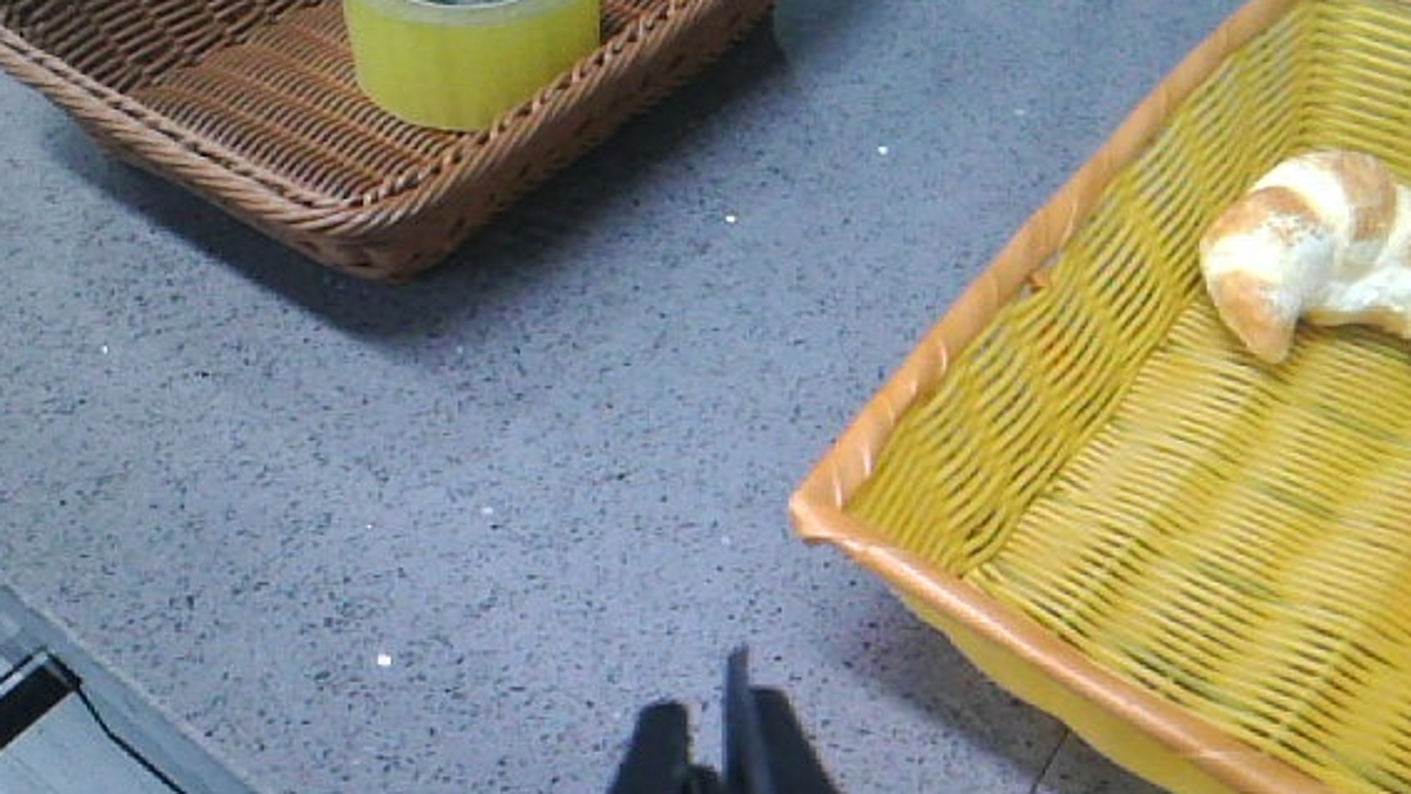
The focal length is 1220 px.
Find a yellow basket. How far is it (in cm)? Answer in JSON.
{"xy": [1168, 533], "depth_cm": 38.8}
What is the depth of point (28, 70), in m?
0.460
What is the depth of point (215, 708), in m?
0.357
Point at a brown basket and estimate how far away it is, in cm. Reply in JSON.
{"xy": [180, 26], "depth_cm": 55.5}
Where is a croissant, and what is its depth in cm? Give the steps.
Position in the image: (1330, 242)
Opposite edges: (1346, 323), (1354, 151)
Size in pixels = sqrt((1354 - 1346)**2 + (323 - 151)**2) = 172 px
Physical size ~ 6.0 cm
Distance = focal length * physical size / size in pixels = 1220 * 6.0 / 172 = 42.6 cm
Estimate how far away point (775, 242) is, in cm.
50.1
